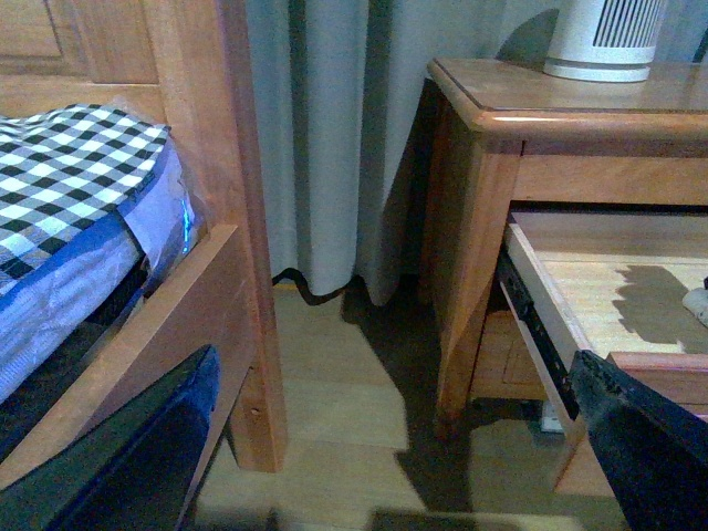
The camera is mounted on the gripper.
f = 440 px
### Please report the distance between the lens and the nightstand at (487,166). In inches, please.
16.4 in

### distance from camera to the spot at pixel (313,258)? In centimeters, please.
93.3 cm

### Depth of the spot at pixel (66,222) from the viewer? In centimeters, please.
23.5 cm

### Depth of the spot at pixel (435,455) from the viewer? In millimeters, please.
659 mm

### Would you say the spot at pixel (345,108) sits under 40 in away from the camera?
yes

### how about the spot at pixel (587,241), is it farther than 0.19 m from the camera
yes

